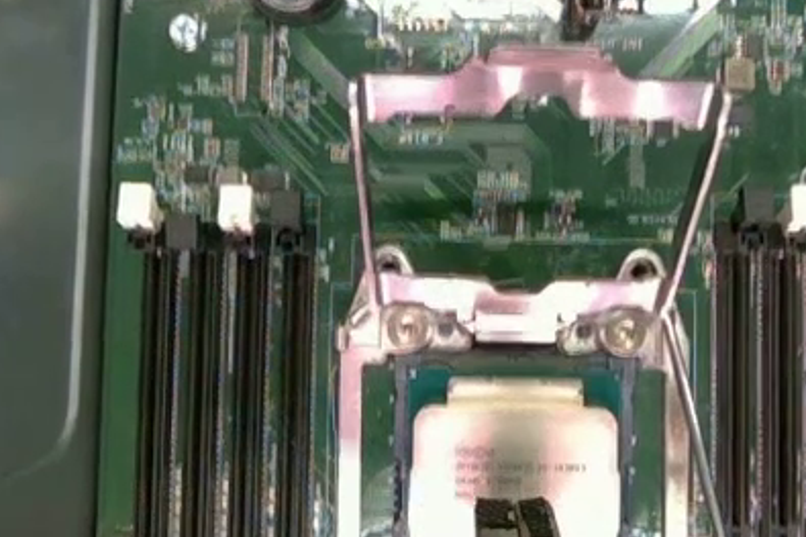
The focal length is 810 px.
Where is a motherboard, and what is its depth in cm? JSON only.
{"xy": [498, 178], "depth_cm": 17.8}
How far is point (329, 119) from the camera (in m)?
0.179
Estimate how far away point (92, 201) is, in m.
0.174
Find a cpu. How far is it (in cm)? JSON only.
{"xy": [513, 456], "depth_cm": 16.6}
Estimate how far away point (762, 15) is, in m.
0.180
